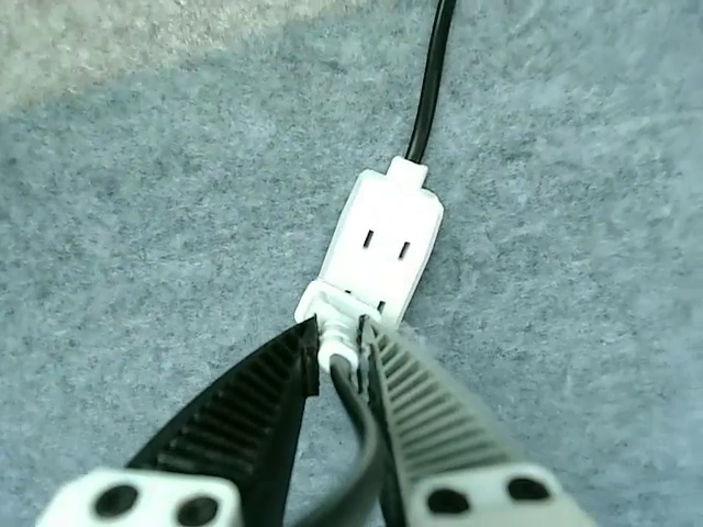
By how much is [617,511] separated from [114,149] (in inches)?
10.07

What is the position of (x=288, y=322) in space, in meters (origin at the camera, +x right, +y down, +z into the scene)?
(-0.024, 0.022, 0.186)

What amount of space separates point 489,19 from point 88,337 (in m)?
0.177

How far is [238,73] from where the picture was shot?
0.148m

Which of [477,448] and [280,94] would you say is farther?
[280,94]

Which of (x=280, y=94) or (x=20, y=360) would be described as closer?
(x=280, y=94)

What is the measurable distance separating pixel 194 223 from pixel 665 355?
7.08 inches

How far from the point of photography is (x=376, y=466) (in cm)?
8.8

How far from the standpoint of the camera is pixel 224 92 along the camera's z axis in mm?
150

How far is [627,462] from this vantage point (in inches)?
8.38

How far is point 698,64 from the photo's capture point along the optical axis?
5.70 inches

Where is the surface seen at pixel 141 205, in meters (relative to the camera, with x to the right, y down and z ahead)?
(-0.071, -0.019, 0.166)

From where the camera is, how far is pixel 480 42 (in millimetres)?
143

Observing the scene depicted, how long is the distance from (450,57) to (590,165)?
5.6cm

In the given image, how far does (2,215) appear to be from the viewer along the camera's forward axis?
16.9 cm

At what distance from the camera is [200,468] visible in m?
0.081

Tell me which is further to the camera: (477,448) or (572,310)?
(572,310)

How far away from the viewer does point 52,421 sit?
0.685ft

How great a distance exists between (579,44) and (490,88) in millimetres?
27

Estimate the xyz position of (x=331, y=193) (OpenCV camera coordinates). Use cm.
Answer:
(-0.7, -2.3, 16.3)

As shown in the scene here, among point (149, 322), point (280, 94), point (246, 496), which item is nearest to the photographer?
point (246, 496)

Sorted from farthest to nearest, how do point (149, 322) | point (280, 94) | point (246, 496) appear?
point (149, 322) → point (280, 94) → point (246, 496)

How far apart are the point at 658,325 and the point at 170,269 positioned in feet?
0.586
